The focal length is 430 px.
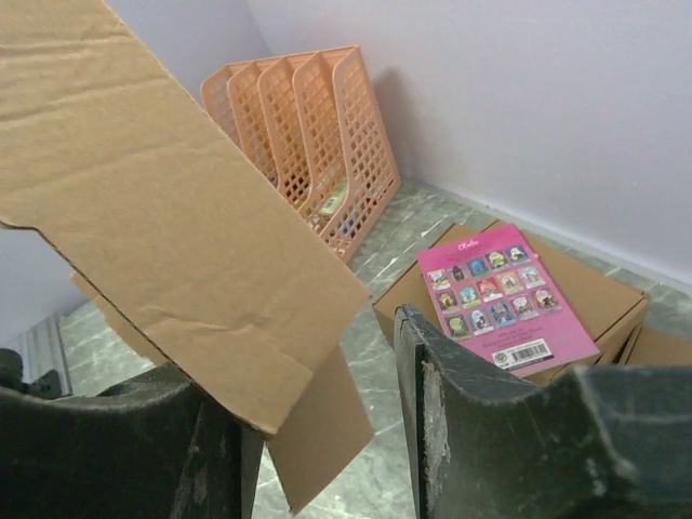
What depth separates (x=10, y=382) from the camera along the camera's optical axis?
0.626 meters

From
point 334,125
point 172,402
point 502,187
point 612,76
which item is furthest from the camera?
point 334,125

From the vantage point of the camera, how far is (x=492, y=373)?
82 millimetres

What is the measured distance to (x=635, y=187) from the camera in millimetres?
491

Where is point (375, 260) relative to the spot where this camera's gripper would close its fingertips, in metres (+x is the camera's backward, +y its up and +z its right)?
(-0.565, 0.011, 0.039)

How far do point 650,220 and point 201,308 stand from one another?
0.577 metres

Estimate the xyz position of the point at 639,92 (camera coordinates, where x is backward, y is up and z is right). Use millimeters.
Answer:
(-417, 163, 283)

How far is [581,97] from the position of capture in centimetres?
46.9

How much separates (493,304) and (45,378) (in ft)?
2.574

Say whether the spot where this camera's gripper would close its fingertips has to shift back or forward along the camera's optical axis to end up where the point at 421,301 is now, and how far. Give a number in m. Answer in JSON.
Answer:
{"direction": "forward", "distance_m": 0.395}

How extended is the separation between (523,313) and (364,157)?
0.402m

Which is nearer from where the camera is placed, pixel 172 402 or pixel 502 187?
pixel 172 402

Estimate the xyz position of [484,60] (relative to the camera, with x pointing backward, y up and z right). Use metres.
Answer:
(-0.538, 0.250, 0.167)

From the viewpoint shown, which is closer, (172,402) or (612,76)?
(172,402)

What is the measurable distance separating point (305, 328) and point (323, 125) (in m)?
0.710

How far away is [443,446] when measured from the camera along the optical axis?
0.072 meters

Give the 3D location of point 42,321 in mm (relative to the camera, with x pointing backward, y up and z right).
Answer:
(-910, -141, -674)

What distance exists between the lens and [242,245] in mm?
81

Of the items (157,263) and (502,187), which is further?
(502,187)

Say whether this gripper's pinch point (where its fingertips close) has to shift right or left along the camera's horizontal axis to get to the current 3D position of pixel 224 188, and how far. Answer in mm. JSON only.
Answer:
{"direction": "left", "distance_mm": 22}

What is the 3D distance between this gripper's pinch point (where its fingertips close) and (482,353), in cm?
31.7

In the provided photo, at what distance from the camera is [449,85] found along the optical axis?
62.2 centimetres

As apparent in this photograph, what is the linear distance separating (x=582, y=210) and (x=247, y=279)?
1.987ft

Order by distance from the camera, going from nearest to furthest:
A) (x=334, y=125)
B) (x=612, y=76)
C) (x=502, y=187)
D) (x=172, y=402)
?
(x=172, y=402)
(x=612, y=76)
(x=502, y=187)
(x=334, y=125)

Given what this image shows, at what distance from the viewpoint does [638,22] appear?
0.377 m

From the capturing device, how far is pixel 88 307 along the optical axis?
892 millimetres

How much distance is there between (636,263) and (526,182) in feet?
0.601
